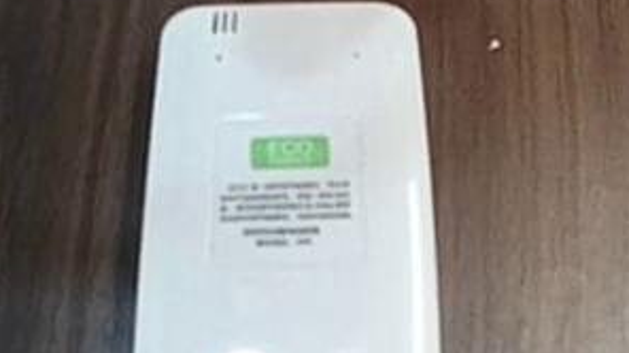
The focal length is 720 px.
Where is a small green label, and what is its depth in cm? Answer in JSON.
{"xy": [281, 152], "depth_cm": 13.4}
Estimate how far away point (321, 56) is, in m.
0.14
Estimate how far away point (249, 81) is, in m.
0.14
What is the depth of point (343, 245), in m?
0.13
